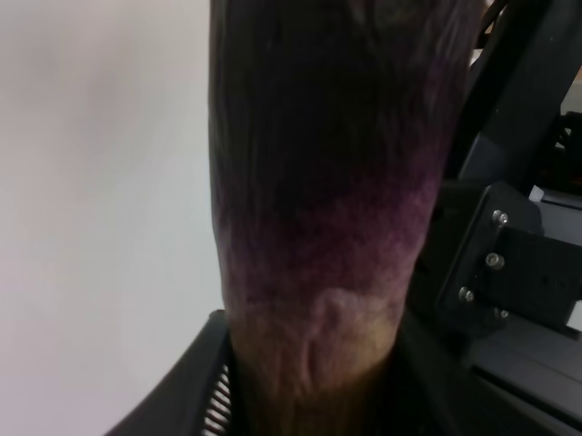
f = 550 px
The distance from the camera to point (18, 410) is 25.0 centimetres.
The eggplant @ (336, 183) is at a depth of 7.7 centimetres.
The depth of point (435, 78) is 7.2 centimetres.
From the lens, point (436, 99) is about 7.4 centimetres away.
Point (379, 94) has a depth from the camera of 7.1 centimetres.
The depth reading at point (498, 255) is 30.6 centimetres.
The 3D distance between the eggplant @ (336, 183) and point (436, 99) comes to 1.7 centimetres.
